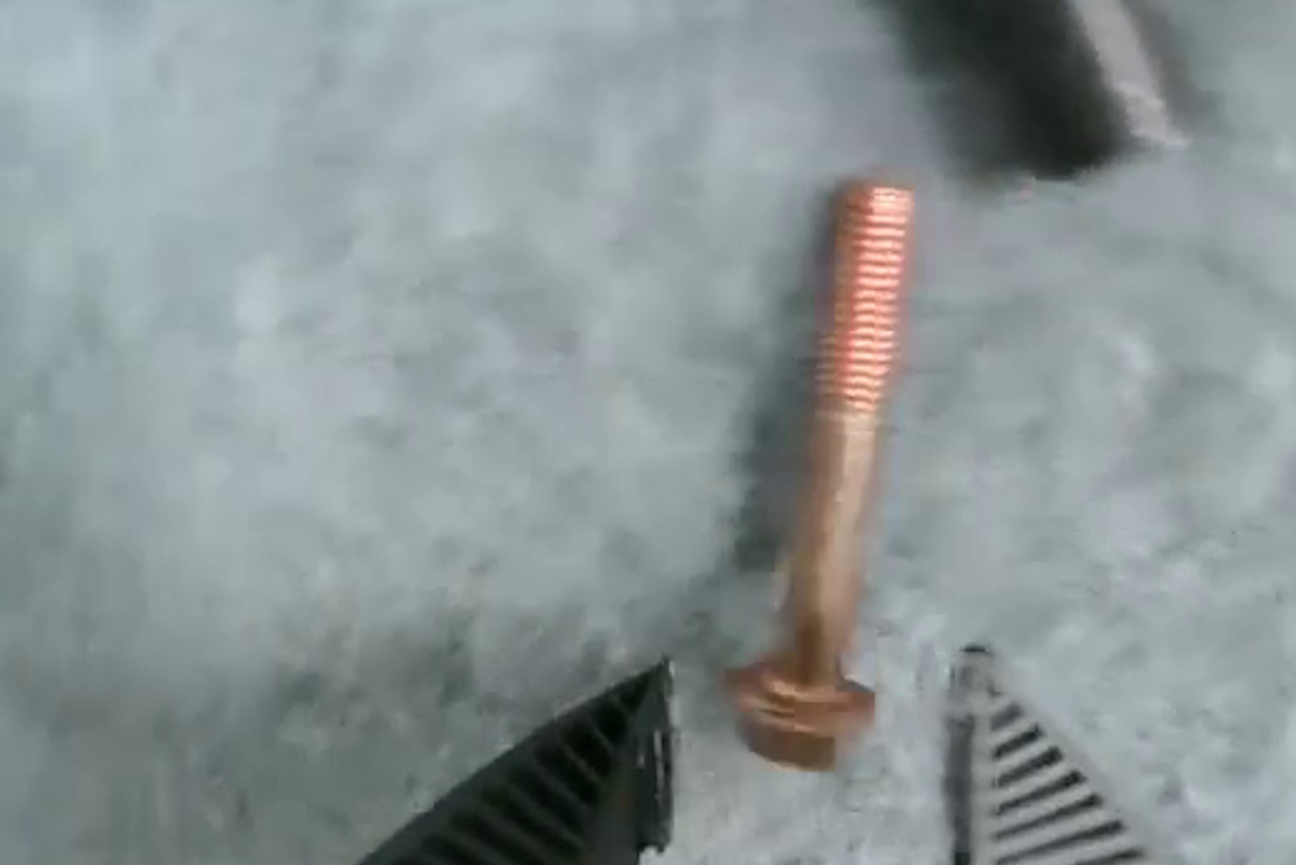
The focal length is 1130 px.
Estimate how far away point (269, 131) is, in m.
0.144
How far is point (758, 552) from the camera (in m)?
0.165
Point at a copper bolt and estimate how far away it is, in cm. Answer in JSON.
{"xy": [841, 432], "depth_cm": 14.9}
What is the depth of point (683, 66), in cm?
13.8
